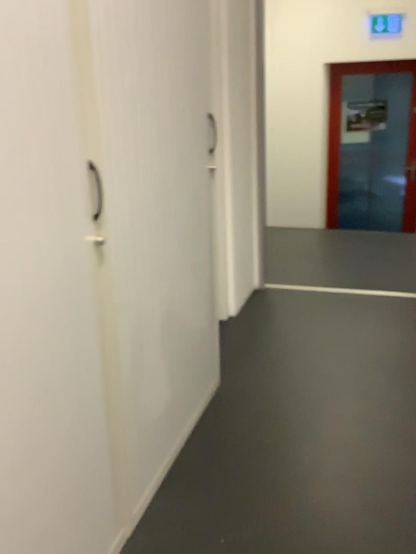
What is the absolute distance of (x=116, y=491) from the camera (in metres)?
2.08

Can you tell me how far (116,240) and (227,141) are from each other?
1.70 meters

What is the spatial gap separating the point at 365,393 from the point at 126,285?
1323mm

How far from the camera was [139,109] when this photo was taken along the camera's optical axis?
206 cm

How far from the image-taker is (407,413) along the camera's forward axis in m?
2.76

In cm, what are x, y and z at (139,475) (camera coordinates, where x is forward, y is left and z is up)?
(226, 22, -64)

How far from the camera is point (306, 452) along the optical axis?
2.53 metres

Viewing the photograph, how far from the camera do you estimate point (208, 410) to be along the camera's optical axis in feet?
9.38

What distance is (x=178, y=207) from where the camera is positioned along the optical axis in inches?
99.0

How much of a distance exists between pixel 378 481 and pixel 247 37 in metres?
2.24

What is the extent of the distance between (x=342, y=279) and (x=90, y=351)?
264 cm

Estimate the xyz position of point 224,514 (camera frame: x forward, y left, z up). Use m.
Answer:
(2.22, -0.05, -0.75)

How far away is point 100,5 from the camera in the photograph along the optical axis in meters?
1.74

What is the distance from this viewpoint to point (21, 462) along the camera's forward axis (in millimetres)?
1516

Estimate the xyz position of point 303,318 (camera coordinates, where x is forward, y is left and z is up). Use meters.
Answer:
(3.71, -0.50, -0.22)

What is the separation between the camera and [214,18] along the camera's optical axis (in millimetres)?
3239

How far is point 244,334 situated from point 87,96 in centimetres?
204
